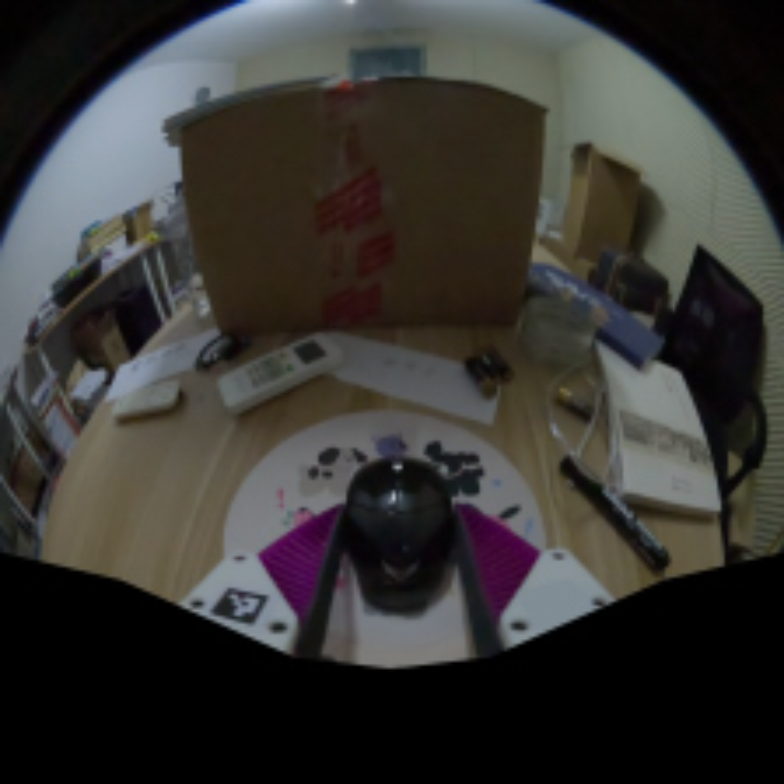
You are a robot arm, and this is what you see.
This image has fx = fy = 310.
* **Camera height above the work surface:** 0.210 meters
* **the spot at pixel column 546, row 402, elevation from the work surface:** 0.000 meters
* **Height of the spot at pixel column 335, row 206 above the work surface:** 0.162 meters
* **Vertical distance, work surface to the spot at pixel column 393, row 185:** 0.184 meters
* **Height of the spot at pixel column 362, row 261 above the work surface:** 0.094 meters
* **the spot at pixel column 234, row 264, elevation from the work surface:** 0.109 meters
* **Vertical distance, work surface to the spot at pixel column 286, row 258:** 0.106 meters
